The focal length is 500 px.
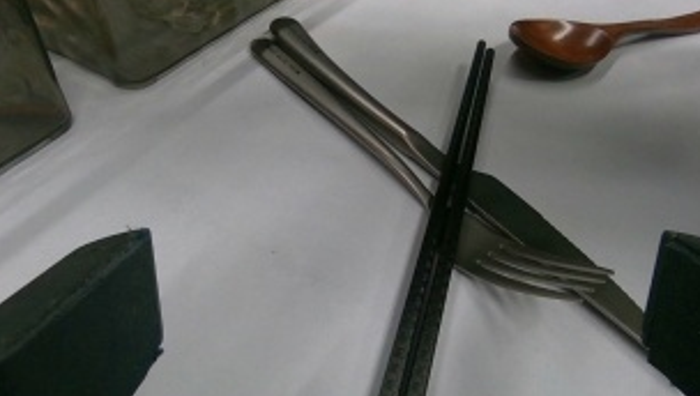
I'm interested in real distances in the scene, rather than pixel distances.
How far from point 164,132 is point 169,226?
0.050m

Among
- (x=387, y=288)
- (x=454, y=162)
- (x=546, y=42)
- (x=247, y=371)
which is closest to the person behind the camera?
(x=247, y=371)

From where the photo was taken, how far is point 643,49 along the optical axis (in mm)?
287

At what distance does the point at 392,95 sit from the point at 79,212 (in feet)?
0.458

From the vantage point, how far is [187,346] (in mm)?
144

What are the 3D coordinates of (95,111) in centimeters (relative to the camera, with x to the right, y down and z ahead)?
(-10.5, -3.6, 20.9)

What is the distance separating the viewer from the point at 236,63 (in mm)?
241

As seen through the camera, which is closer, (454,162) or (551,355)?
(551,355)

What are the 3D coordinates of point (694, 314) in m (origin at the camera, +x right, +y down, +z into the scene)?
(0.052, 0.018, 0.074)

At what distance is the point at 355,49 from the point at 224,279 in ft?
0.490

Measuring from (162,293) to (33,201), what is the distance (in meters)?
0.063

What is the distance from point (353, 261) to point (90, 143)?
0.114 metres

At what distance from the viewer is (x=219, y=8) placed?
0.241 meters

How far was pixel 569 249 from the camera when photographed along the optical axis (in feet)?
0.574

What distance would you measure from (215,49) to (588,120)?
182 millimetres

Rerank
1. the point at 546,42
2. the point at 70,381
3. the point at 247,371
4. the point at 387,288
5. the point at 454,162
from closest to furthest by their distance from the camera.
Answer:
the point at 70,381 → the point at 247,371 → the point at 387,288 → the point at 454,162 → the point at 546,42

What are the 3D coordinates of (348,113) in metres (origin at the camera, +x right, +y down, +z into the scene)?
(0.000, -0.036, 0.215)

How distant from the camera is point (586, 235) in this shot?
0.611 ft

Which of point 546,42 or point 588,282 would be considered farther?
point 546,42

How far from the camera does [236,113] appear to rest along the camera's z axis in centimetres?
21.6

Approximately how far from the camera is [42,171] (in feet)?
0.604

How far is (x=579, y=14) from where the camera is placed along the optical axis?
31.1 centimetres

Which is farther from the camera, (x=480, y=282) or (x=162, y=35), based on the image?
(x=162, y=35)
